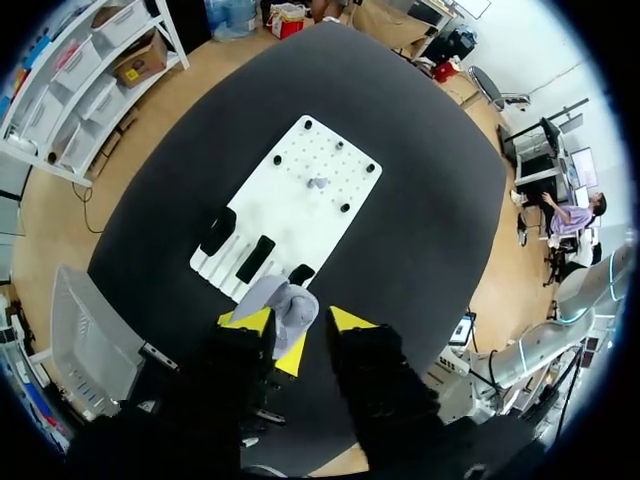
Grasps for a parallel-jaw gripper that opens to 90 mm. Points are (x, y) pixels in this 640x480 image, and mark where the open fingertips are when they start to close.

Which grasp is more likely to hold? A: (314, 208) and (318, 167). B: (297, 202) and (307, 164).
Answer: A

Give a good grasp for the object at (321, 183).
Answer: [[314, 199], [317, 175]]

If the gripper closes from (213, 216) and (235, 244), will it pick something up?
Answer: Yes

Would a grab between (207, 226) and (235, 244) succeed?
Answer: Yes

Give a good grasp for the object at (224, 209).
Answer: [[209, 221], [235, 244]]

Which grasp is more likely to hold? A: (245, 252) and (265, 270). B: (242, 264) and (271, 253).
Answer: A

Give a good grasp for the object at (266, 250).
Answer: [[243, 249], [269, 268]]

